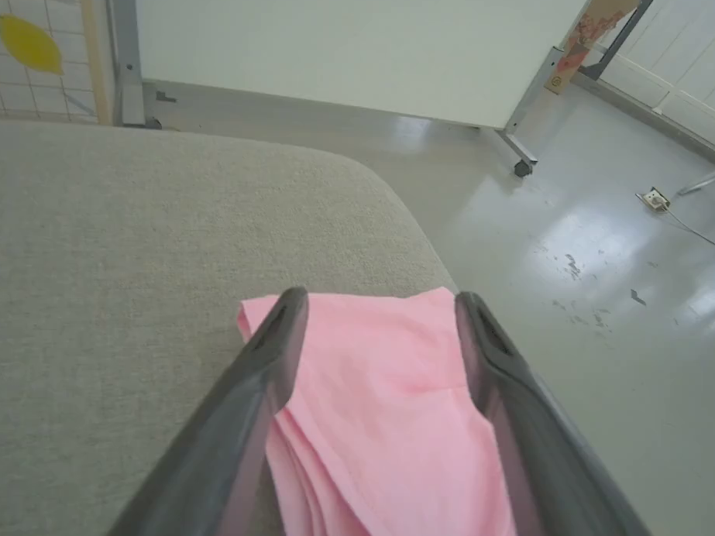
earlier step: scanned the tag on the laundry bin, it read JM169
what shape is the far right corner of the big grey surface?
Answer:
rounded
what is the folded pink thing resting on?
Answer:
a grey surface
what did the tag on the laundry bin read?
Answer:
JM169
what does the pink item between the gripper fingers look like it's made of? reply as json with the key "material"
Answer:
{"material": "fabric"}
Does the point at [194, 248] lie beyond 12 centimetres of the camera? Yes or no?
Answer:
Yes.
Estimate the camera's range to the glossy floor at [606, 282].
Answer:
105.7 centimetres.
Find the distance between the glossy floor at [606, 282] and the spot at [382, 407].
Answer:
109.9 centimetres.
